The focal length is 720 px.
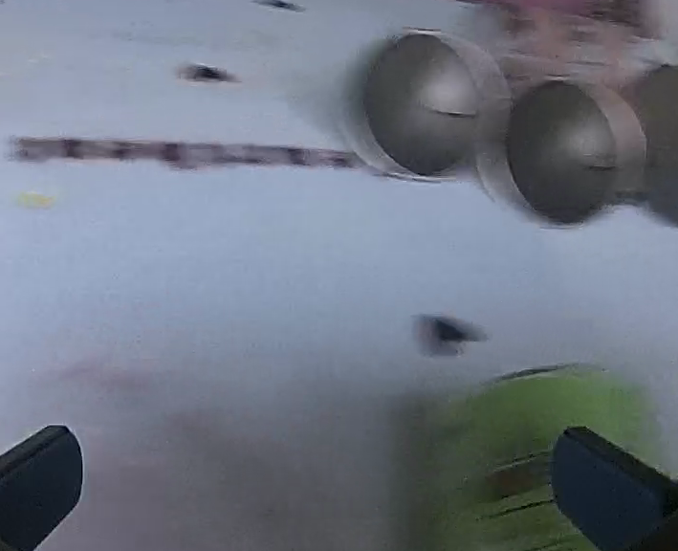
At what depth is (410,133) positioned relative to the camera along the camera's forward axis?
36.3cm

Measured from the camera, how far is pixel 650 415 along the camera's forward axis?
26.6 cm

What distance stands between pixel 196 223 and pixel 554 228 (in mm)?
184

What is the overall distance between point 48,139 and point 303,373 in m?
0.184

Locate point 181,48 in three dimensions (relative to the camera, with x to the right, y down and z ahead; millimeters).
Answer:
(-103, -149, 444)

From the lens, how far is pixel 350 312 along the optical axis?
0.908 feet

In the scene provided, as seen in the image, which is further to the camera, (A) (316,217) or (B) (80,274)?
(A) (316,217)

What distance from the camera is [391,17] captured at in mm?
582

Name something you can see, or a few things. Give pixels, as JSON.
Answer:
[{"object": "green cup", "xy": [539, 478]}]

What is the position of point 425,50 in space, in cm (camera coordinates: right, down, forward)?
(4.3, -11.2, 34.2)

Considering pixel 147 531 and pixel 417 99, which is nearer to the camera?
pixel 147 531

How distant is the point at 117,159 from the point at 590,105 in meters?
0.234

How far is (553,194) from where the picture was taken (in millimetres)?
360

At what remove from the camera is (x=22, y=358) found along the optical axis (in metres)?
0.222

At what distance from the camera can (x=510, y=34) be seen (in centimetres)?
42.7

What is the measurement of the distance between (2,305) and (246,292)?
0.093 meters

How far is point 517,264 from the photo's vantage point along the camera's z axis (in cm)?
32.8

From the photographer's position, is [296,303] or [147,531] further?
[296,303]
